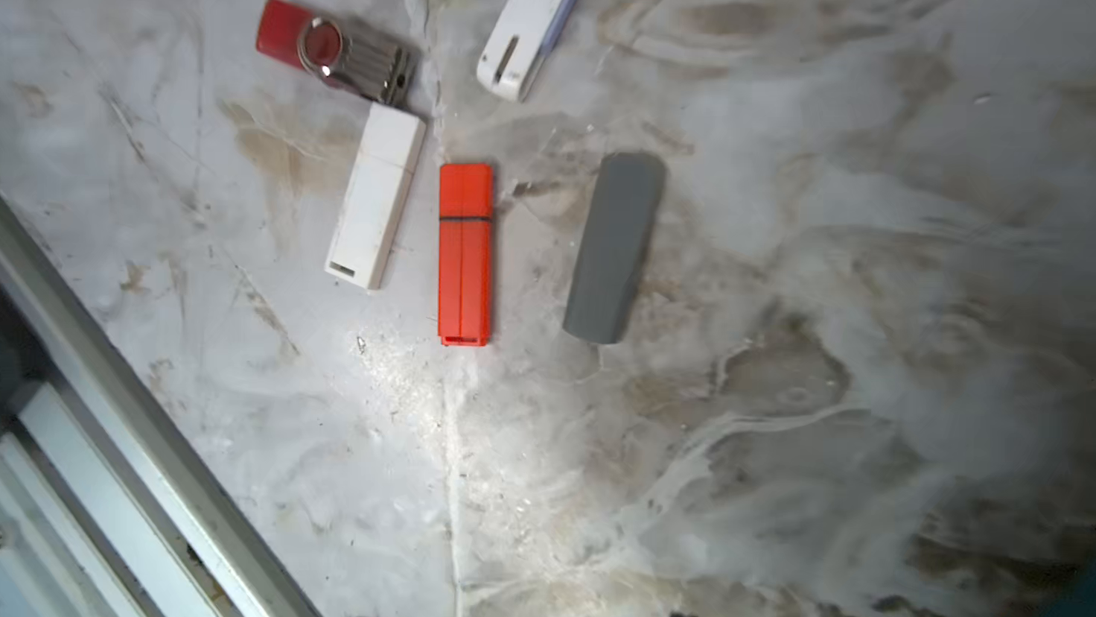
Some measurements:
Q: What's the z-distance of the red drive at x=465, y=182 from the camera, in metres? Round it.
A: 0.16 metres
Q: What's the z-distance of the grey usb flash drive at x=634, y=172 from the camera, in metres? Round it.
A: 0.15 metres
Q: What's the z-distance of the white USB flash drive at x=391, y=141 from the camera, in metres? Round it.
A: 0.16 metres
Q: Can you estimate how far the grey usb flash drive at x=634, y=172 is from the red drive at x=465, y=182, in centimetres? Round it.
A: 5 centimetres
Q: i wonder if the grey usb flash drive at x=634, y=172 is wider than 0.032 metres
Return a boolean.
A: false
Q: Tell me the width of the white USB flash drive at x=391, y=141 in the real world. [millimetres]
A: 20 millimetres
